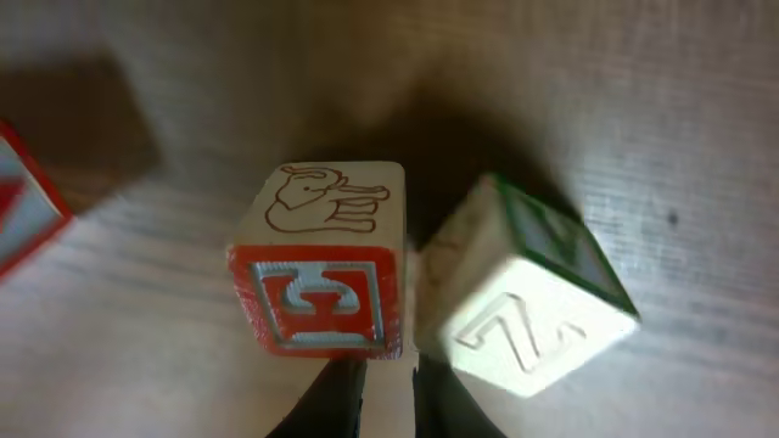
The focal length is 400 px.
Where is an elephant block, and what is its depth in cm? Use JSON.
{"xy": [314, 253], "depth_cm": 6.3}
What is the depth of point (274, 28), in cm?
7.4
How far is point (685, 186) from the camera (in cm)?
8.6
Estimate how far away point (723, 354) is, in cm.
11.6
